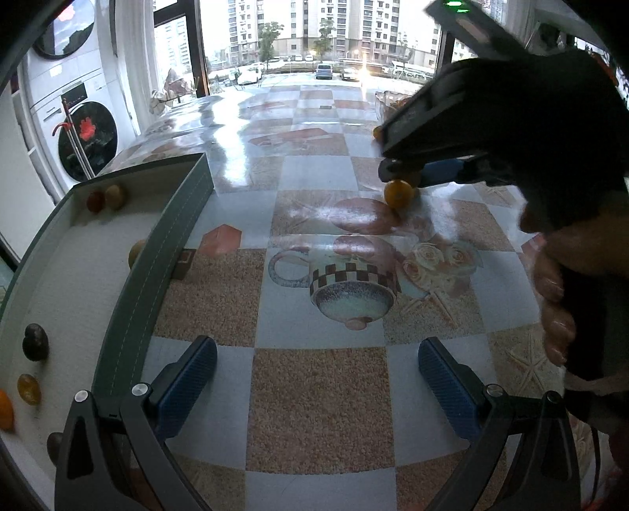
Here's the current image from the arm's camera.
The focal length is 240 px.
Q1. If I'm looking through this camera, how far away is the tray at (157, 251) (cm)? Roughly is fine. Spell it out.
A1. twelve centimetres

Q2. If I'm looking through this camera, how far away is the point at (428, 430) (cm)? Roughly is fine. Spell it out.
A2. nine centimetres

Q3. If I'm looking through this camera, how far away is the point at (137, 150) (cm)? Roughly is fine. Spell it out.
A3. twenty-eight centimetres

Q4. If I'm looking through this camera, how far away is the point at (506, 331) (cm)? Roughly is fine. Spell it out.
A4. twelve centimetres

Q5. If I'm looking through this camera, how far away is the point at (353, 264) (cm)? Roughly is fine. Spell it out.
A5. fifteen centimetres

